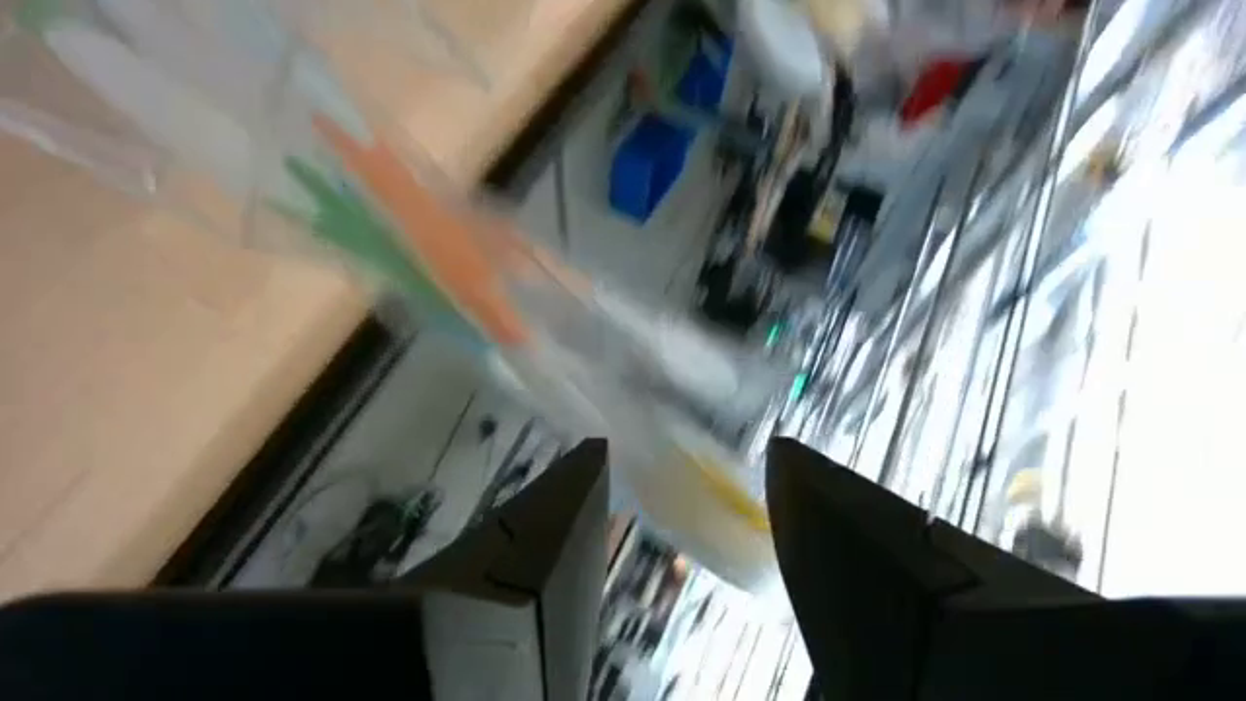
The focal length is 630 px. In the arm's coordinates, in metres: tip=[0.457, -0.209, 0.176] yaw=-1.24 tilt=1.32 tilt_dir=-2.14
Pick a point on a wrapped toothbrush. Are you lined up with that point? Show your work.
Wrapped toothbrush: pixel (419, 263)
Going straight down, the gripper lands: left of the picture
Offset right in the picture ≈ 0.021 m
Offset up in the picture ≈ -0.013 m
Picture right, in the arm's axes = (cos(yaw), sin(yaw)) = (cos(-1.24), sin(-1.24)) = (0.325, -0.946)
Picture up, in the arm's axes = (-sin(yaw), cos(yaw)) = (0.946, 0.325)
Move = offset right × picture right + offset up × picture up = 0.021 × (0.325, -0.946) + (-0.013) × (0.946, 0.325) = (-0.005, -0.024) m
Target = tip + move = (0.457, -0.209) + (-0.005, -0.024) = (0.452, -0.233) m
Length of the move = √((-0.005)² + (-0.024)²) = 0.025 m
Lined up (within 0.02 m)? 0.025 ≥ 0.02, so no
